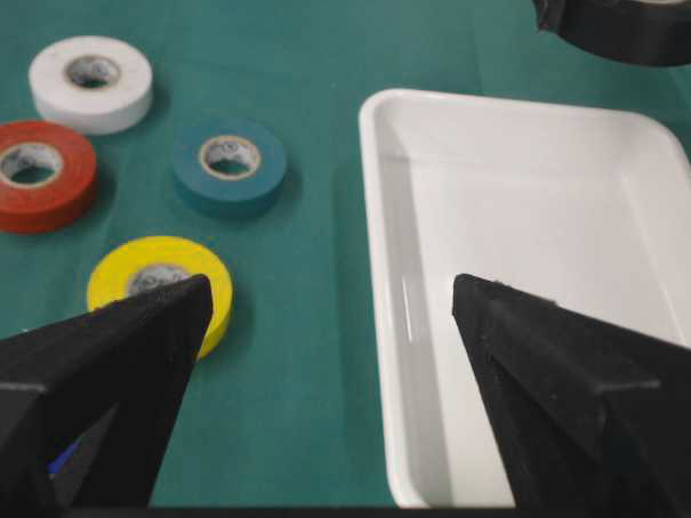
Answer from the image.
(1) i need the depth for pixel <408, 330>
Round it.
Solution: The depth is 42 centimetres.
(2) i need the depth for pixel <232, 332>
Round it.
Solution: The depth is 40 centimetres.
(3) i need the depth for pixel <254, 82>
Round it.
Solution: The depth is 53 centimetres.
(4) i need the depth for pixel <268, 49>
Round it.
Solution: The depth is 55 centimetres.
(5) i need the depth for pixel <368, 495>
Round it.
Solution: The depth is 36 centimetres.
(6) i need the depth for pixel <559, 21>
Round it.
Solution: The depth is 38 centimetres.
